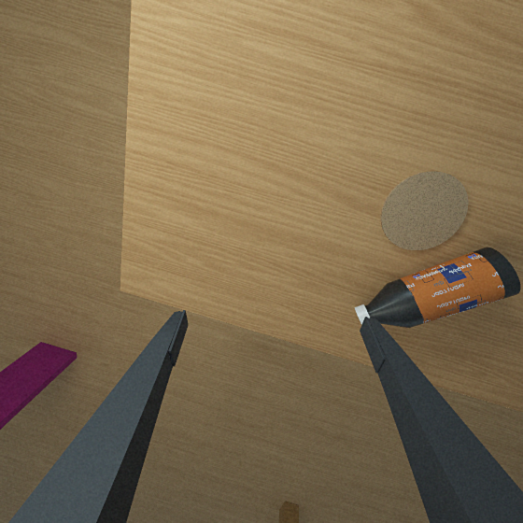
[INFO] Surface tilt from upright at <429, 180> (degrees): 90
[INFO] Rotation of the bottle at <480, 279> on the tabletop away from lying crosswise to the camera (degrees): 28
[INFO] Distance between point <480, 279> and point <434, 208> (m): 0.093
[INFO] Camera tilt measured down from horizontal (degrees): 66
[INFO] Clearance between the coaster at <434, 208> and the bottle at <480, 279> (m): 0.022
